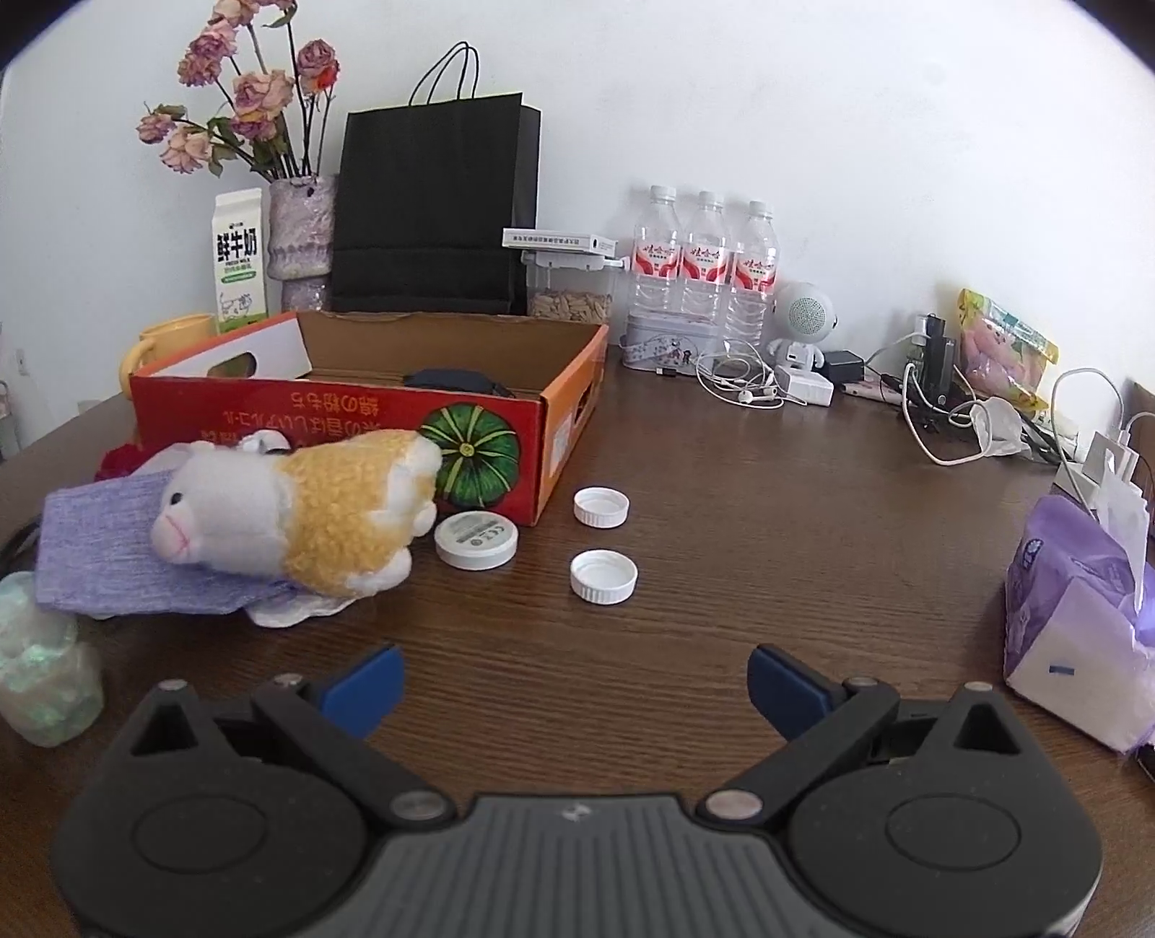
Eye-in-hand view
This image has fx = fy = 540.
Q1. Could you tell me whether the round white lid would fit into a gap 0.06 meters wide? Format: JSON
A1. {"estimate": true}

